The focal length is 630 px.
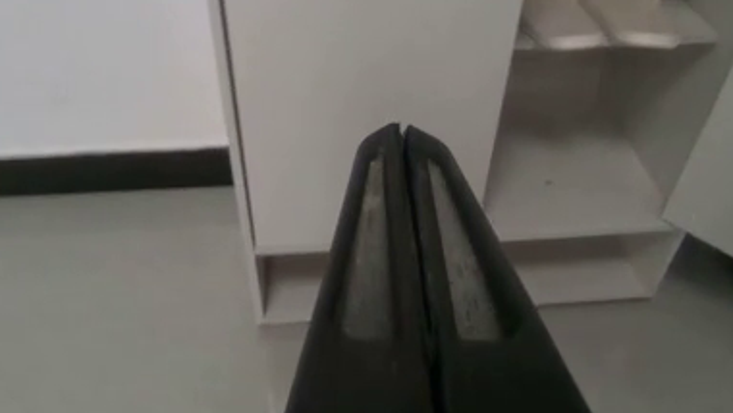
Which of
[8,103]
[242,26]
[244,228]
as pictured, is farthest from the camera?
[8,103]

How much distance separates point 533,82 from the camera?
33.70 inches

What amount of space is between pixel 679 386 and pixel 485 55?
1.564 ft

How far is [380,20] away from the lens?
0.48 meters

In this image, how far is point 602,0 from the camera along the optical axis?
25.22 inches

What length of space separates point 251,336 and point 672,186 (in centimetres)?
51.9

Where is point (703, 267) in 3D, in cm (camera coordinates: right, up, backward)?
(45.4, -8.1, -86.4)

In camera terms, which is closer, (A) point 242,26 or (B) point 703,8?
(A) point 242,26

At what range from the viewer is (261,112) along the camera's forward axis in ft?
1.73

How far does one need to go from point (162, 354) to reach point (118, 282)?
12.4 cm

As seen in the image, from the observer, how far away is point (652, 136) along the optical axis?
2.481ft

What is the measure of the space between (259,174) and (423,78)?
17.1 cm

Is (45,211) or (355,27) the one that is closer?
(355,27)

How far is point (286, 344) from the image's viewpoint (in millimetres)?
752

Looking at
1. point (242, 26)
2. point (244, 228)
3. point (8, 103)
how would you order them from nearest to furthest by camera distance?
1. point (242, 26)
2. point (244, 228)
3. point (8, 103)

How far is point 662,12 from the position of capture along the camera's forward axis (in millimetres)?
627

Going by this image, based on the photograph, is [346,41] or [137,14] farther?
[137,14]

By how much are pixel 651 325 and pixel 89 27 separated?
0.77m

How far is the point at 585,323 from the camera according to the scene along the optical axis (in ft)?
2.61

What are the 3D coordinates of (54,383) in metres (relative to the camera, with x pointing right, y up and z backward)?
(-0.352, -0.199, -0.715)

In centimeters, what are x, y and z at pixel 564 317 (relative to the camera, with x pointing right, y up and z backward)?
(24.6, -13.7, -79.9)

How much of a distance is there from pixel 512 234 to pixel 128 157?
524 mm

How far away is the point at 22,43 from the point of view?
74.2 cm
